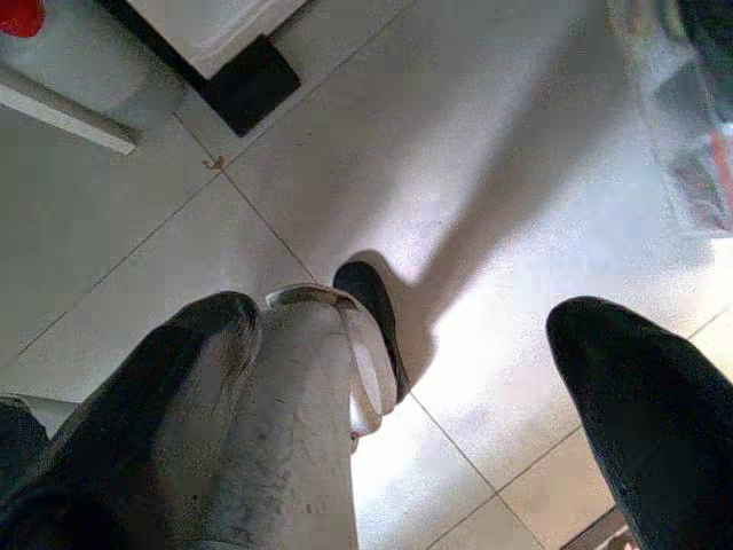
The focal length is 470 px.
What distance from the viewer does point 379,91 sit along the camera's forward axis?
599 millimetres

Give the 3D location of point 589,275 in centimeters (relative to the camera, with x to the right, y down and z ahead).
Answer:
(28.6, 0.8, 59.7)

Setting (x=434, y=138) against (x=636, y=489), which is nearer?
(x=636, y=489)

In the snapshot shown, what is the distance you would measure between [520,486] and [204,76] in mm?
665

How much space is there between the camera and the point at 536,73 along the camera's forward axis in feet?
1.895

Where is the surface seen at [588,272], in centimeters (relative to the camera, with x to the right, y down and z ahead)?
(28.5, 0.4, 59.6)

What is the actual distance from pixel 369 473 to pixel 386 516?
64 millimetres

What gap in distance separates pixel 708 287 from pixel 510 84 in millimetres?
359

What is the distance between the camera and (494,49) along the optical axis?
1.901 feet

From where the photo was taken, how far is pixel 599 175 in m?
0.584

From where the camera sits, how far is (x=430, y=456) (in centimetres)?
62.8

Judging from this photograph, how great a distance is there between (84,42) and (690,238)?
710mm

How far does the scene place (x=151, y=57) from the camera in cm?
52.5

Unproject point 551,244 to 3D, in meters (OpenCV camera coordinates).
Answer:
(0.237, -0.031, 0.597)

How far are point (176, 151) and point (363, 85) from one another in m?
0.261

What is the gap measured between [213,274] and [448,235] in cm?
31.5

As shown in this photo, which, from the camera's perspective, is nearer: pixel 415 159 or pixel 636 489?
pixel 636 489

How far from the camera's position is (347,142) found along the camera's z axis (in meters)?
0.604

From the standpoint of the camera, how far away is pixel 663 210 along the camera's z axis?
582mm

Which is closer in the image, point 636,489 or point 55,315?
point 636,489

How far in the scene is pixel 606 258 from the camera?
59.3 cm
